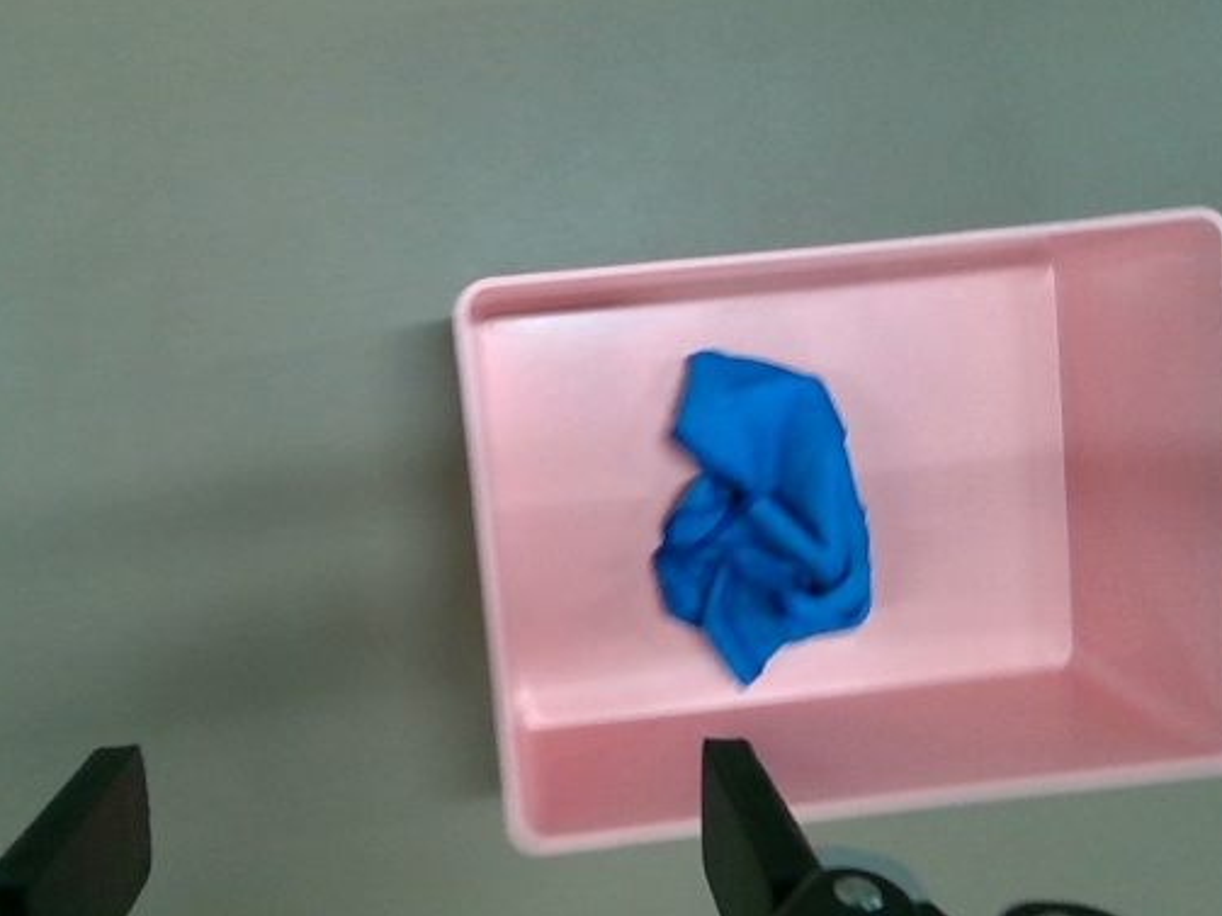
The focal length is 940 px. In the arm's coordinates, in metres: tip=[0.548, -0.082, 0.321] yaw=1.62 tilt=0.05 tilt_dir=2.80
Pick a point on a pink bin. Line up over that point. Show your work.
Pink bin: pixel (489, 560)
Going straight down, the gripper lands at: (448, 491)
Gap right in the image ≈ 0.018 m
Gap up in the image ≈ -0.018 m
Image right, in the arm's axes = (cos(yaw), sin(yaw)) = (cos(1.62), sin(1.62)) = (-0.049, 0.999)
Image up, in the arm's axes = (-sin(yaw), cos(yaw)) = (-0.999, -0.049)
Move = gap right * image right + gap up * image up = 0.018 * (-0.049, 0.999) + (-0.018) * (-0.999, -0.049) = (0.017, 0.019) m
Target = tip + move = (0.548, -0.082) + (0.017, 0.019) = (0.565, -0.063) m
Distance to move = sqrt(0.017^2 + 0.019^2) = 0.025 m
Lined up to begin with (within 0.02 m)? 0.025 >= 0.02, so no
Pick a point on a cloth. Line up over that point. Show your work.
Cloth: pixel (764, 518)
Going straight down, the gripper lands at: (448, 491)
Gap right in the image ≈ 0.148 m
Gap up in the image ≈ -0.009 m
Image right, in the arm's axes = (cos(yaw), sin(yaw)) = (cos(1.62), sin(1.62)) = (-0.049, 0.999)
Image up, in the arm's axes = (-sin(yaw), cos(yaw)) = (-0.999, -0.049)
Move = gap right * image right + gap up * image up = 0.148 * (-0.049, 0.999) + (-0.009) * (-0.999, -0.049) = (0.002, 0.148) m
Target = tip + move = (0.548, -0.082) + (0.002, 0.148) = (0.550, 0.066) m
Distance to move = sqrt(0.002^2 + 0.148^2) = 0.148 m
Lined up to begin with (within 0.02 m)? 0.148 >= 0.02, so no
